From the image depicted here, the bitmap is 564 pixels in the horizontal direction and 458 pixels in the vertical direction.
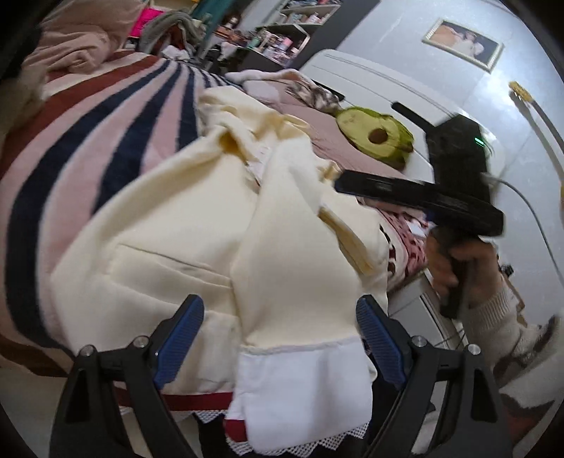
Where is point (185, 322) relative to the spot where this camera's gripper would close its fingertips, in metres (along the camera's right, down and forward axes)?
(-0.042, 0.003, -0.046)

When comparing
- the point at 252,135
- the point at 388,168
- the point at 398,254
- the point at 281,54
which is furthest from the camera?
the point at 281,54

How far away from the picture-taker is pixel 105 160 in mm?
133

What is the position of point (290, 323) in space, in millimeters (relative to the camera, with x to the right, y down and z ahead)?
(7, 61, 145)

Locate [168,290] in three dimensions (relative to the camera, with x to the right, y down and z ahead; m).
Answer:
(-0.064, 0.030, 0.110)

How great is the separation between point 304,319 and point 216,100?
36.2 centimetres

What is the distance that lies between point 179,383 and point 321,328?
107 millimetres

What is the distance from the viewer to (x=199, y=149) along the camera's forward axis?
0.182 meters

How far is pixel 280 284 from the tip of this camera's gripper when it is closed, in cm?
2.1

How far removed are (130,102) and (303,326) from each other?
392 mm

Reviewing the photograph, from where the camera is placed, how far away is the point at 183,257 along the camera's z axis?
0.401 ft

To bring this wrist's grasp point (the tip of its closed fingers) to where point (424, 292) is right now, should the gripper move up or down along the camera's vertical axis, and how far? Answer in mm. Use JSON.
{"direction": "down", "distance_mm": 120}

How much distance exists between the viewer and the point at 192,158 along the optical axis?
17.1cm

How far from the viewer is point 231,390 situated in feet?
0.344

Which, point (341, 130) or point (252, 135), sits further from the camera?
point (341, 130)

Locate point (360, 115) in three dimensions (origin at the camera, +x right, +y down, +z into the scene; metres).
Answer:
(0.349, -0.535, 0.787)

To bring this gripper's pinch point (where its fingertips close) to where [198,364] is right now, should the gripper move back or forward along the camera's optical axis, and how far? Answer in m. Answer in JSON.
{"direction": "back", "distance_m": 0.028}

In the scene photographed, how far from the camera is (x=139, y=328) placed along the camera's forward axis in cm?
9.0

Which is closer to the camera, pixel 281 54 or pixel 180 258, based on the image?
pixel 180 258

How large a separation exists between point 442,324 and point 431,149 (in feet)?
1.666

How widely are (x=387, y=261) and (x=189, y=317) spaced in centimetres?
32.1

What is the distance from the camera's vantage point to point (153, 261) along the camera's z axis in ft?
0.356

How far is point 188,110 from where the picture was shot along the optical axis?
0.334 meters

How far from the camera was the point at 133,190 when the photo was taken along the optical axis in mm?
114

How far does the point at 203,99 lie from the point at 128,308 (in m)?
0.392

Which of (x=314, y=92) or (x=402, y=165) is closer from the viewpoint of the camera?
(x=402, y=165)

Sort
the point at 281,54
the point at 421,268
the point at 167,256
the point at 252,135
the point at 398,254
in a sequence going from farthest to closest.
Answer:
the point at 281,54 → the point at 421,268 → the point at 398,254 → the point at 252,135 → the point at 167,256
